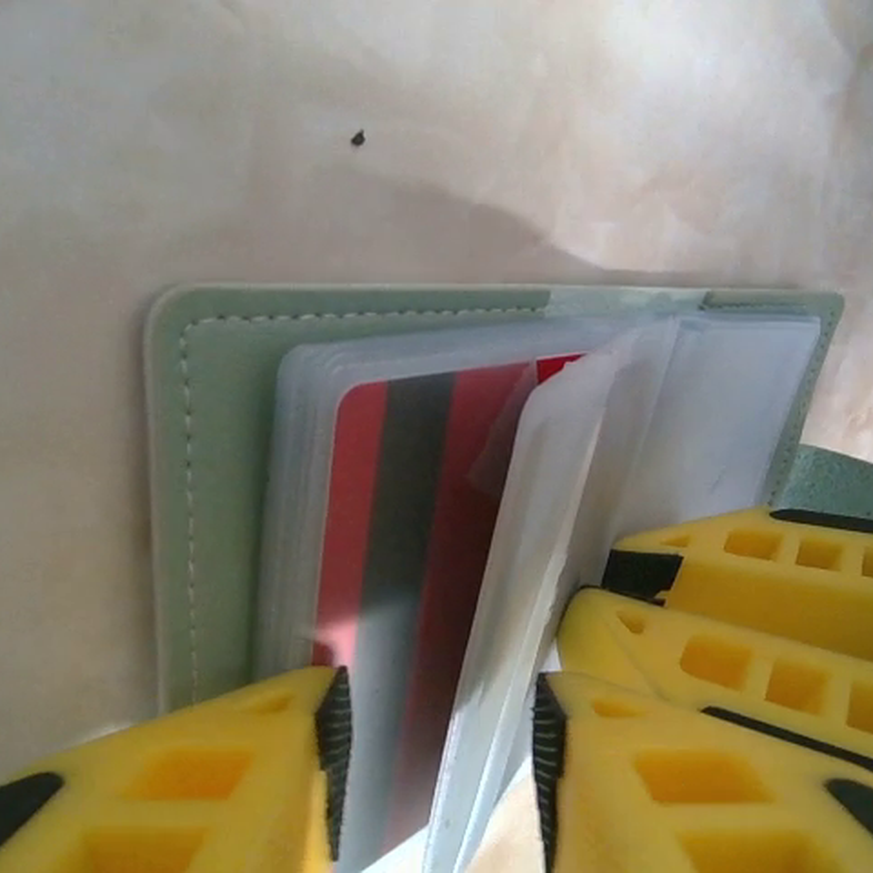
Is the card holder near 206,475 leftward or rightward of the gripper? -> Pretty sure it's left.
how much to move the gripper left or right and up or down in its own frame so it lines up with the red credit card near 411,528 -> The gripper should go 4 mm left and 21 mm up.
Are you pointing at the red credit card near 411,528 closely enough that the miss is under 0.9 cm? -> No
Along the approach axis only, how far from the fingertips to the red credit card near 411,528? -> The red credit card near 411,528: 10 mm.
